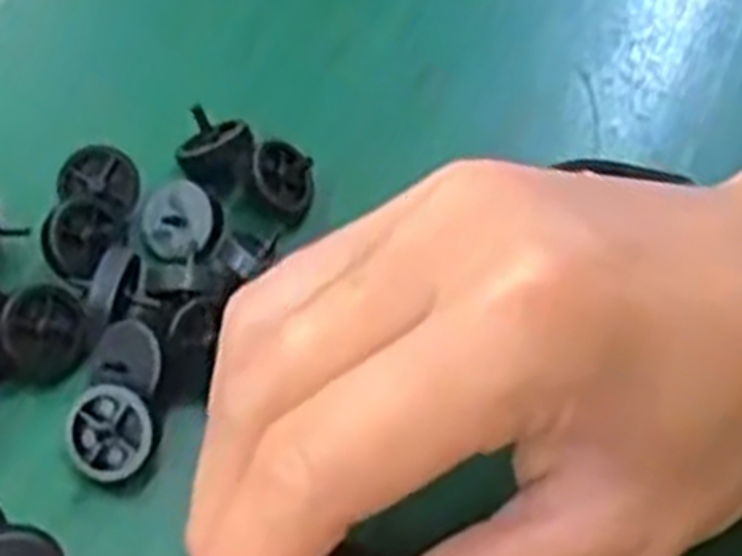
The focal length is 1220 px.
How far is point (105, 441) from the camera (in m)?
0.251
